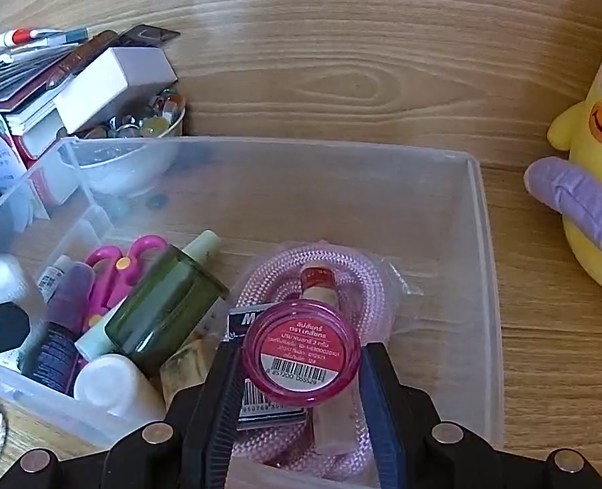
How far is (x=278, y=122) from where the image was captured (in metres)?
0.325

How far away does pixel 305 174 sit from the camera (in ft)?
0.706

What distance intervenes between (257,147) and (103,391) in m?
0.139

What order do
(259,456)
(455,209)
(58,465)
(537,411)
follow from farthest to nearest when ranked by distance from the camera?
(455,209), (537,411), (259,456), (58,465)

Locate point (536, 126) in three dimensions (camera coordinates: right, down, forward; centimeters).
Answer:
(17.9, -9.1, 27.0)

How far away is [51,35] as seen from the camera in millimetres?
293

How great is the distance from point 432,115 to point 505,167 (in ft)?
0.244

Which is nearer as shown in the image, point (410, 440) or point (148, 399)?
point (410, 440)

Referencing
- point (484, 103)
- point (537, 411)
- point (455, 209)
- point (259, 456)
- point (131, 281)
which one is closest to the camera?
point (259, 456)

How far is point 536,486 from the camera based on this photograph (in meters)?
0.061

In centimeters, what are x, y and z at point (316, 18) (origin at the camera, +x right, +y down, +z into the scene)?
(1.1, -16.1, 26.2)

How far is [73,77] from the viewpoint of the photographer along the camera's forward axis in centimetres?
26.0

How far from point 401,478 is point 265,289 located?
12.5 centimetres

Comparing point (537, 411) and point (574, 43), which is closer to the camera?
point (537, 411)

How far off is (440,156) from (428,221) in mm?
40

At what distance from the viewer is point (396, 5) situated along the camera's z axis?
0.242m

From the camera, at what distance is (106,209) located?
278 mm

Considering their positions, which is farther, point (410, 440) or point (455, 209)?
point (455, 209)

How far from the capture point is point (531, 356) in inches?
7.18

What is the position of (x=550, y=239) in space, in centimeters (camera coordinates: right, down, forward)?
(16.7, -0.5, 24.0)

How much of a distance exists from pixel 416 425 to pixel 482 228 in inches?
3.69

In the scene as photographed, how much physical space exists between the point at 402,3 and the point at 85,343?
11.02 inches

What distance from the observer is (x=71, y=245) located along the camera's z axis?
0.253m
